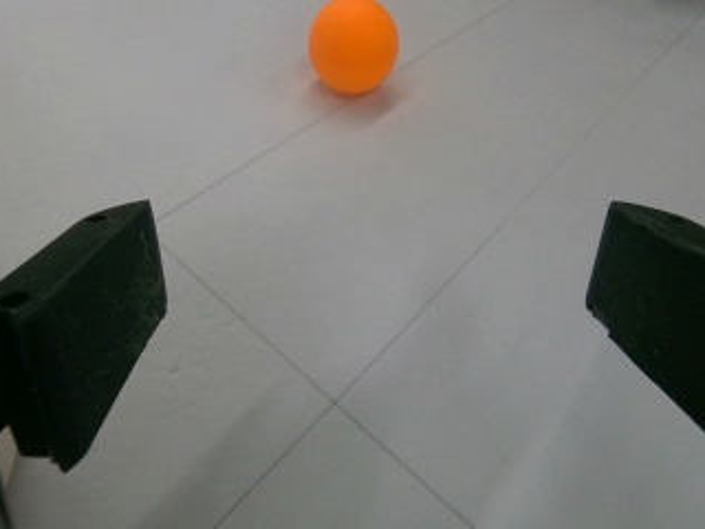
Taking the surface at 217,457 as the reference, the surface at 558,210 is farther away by 6.3 cm.
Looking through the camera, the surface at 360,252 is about 16.8 cm away.
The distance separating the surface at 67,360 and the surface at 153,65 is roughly 20.8 cm.
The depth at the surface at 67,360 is 6.4 cm.
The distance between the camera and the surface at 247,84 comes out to 22.5 cm.
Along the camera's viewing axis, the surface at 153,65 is 23.1 cm out.
